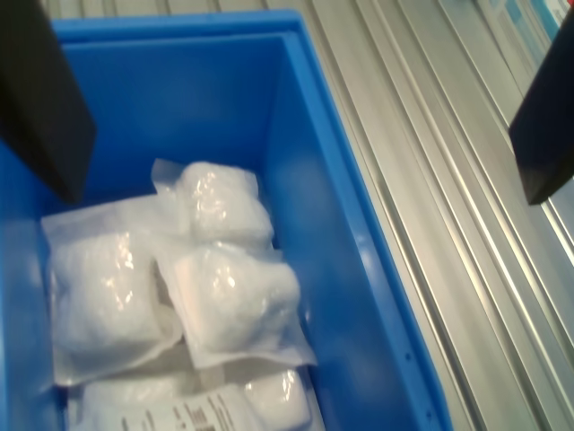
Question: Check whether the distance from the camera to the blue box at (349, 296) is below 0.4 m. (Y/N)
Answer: Y

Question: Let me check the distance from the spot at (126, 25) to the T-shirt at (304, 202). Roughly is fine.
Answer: Not in view

